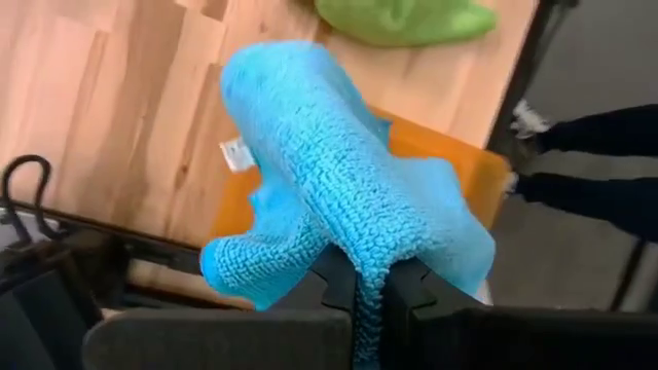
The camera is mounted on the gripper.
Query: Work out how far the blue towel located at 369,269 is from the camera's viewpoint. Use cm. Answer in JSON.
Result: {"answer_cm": 7.8}
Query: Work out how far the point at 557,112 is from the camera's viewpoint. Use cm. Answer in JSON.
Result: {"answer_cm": 124.1}
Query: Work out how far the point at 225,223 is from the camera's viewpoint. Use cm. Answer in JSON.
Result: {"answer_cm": 32.5}
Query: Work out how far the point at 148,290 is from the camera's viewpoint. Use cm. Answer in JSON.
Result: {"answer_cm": 35.1}
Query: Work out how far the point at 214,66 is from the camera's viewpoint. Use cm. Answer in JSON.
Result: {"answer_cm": 34.0}
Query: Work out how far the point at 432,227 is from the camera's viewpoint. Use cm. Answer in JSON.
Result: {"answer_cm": 8.4}
